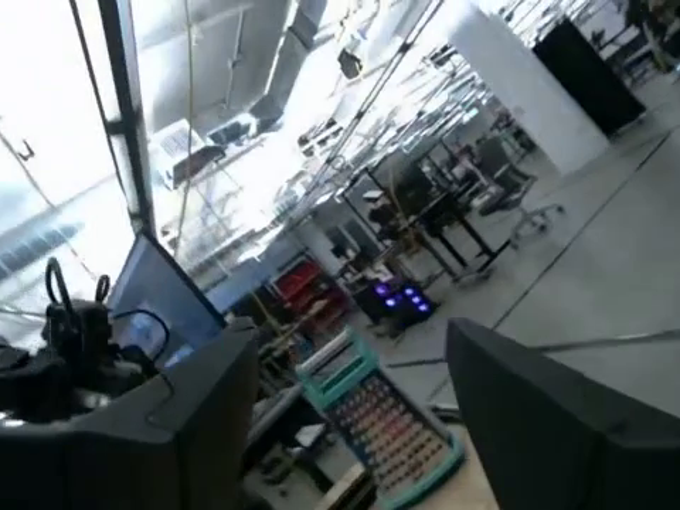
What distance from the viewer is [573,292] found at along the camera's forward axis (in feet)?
10.41

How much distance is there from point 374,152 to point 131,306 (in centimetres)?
435.8

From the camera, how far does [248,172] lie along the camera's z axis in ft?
16.54

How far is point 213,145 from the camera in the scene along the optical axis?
4171 millimetres

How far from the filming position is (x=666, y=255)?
2.75 m

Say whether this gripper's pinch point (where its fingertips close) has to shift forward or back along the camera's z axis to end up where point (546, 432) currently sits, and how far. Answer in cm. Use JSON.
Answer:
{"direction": "back", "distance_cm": 3.9}

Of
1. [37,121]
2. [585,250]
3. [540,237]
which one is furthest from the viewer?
[540,237]

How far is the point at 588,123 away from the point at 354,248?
113.70 inches

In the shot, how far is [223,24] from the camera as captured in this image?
11.588ft

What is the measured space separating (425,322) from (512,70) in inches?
113.78

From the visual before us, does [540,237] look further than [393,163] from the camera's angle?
No

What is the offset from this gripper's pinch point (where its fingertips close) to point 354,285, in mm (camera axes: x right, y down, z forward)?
(157, 332, 5210)

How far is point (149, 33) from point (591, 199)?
14.030 ft

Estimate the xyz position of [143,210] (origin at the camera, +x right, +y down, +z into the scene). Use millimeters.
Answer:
(-1263, -287, 2862)

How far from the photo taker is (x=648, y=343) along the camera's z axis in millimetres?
2167

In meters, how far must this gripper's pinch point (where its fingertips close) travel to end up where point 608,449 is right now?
0.06

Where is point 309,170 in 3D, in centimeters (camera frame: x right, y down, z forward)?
(-35.4, -95.4, 517.7)

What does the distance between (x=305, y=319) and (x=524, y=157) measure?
10.509 feet

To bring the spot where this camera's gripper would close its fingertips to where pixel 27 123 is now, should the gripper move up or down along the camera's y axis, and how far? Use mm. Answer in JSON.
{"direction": "up", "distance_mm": 924}

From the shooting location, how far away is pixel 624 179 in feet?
14.89

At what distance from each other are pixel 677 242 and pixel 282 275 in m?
3.60

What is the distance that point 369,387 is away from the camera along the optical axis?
0.69 metres

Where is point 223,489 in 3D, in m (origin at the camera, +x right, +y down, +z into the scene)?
(-0.020, 0.040, 0.077)

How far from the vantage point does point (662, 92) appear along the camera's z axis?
18.057 feet

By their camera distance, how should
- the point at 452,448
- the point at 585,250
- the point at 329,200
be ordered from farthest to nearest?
the point at 329,200
the point at 585,250
the point at 452,448

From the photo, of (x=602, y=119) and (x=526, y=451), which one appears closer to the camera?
(x=526, y=451)
